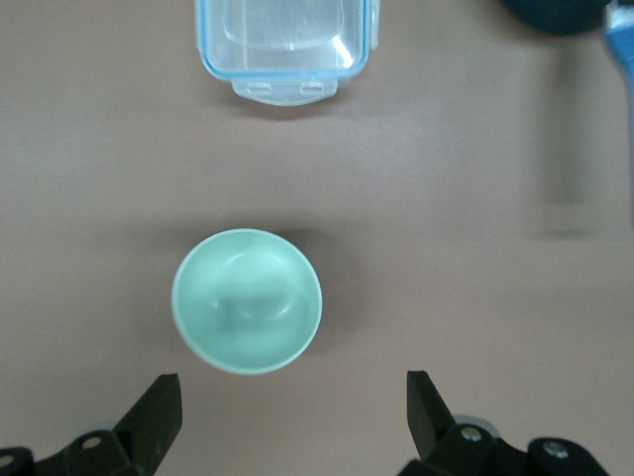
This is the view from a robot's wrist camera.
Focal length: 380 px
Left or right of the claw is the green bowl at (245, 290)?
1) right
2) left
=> 2
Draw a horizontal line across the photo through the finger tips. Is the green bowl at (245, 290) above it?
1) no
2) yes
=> 2
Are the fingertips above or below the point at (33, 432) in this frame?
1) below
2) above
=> 2
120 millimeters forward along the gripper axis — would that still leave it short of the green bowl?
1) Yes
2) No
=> 1
